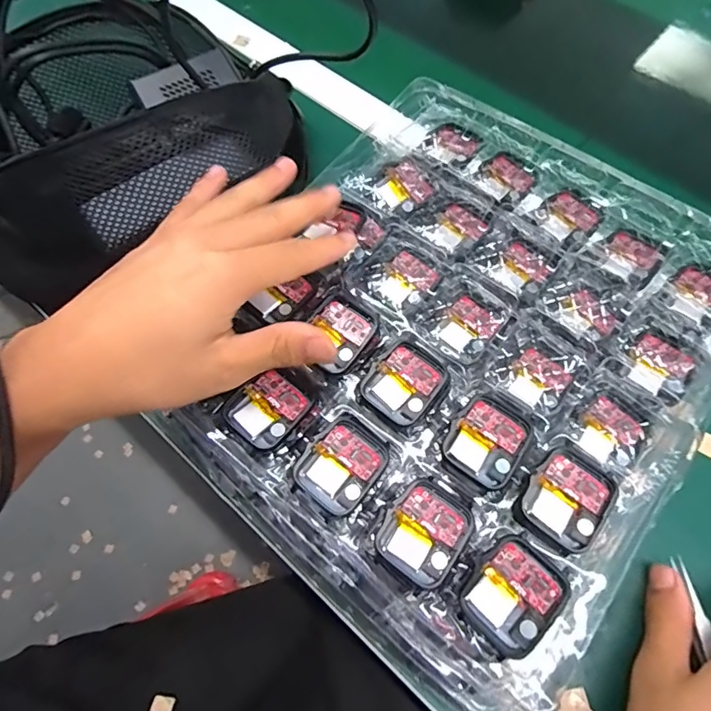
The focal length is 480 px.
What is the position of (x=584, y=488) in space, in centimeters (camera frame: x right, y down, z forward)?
(11.5, 6.6, 23.7)

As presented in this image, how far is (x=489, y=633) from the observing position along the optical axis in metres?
0.217

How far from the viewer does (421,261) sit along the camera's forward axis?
0.985ft

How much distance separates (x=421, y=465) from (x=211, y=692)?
0.987ft

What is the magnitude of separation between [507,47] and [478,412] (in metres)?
1.119

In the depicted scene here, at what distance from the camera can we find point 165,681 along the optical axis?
402 mm

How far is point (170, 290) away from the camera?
0.214 meters

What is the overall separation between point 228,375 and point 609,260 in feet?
0.824

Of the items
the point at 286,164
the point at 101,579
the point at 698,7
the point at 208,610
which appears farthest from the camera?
the point at 101,579

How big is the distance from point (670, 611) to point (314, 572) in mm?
199

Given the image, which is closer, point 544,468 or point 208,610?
point 544,468

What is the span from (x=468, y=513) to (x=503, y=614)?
4.5 centimetres

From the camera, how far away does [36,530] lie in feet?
3.209

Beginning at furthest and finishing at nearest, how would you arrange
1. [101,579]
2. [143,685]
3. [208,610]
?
[101,579], [208,610], [143,685]

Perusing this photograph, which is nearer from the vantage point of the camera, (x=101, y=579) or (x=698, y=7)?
(x=698, y=7)

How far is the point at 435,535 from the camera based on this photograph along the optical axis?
234 mm

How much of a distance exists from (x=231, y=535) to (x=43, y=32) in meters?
0.869

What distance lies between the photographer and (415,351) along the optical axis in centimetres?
27.1

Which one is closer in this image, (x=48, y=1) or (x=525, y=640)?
(x=525, y=640)

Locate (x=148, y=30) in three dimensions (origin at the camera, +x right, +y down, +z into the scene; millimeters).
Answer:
(-172, -271, 394)

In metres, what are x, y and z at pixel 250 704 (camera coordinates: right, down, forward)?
(-0.082, 0.275, 0.391)

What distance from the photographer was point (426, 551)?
0.232 meters

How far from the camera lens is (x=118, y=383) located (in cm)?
22.1
